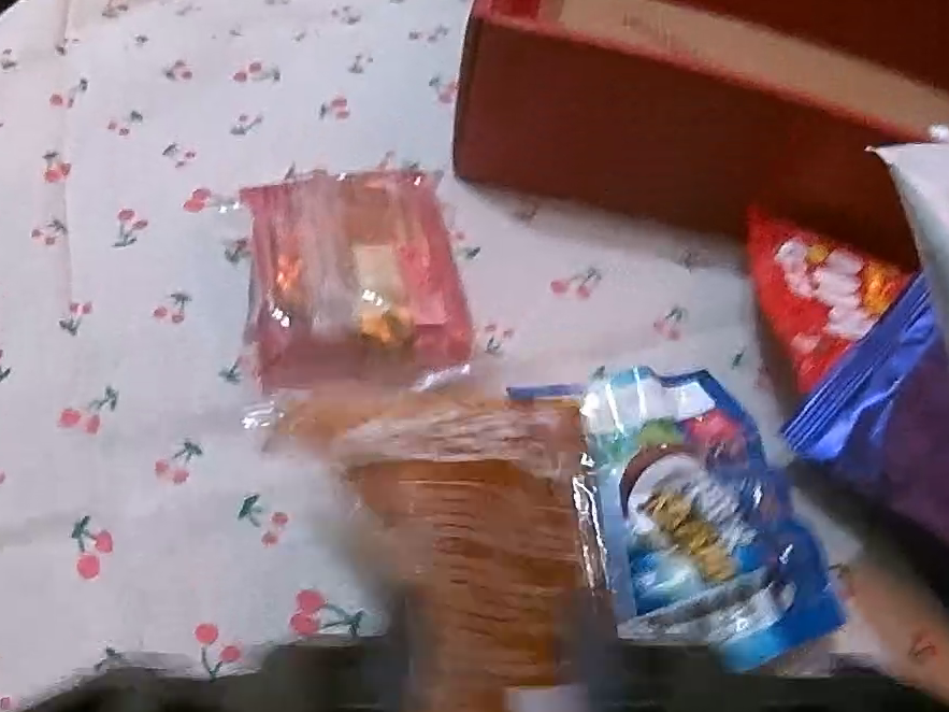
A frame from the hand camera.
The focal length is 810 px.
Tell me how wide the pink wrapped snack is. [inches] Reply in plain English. About 2.4 inches, judging by the image.
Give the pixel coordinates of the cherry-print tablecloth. [72, 296]
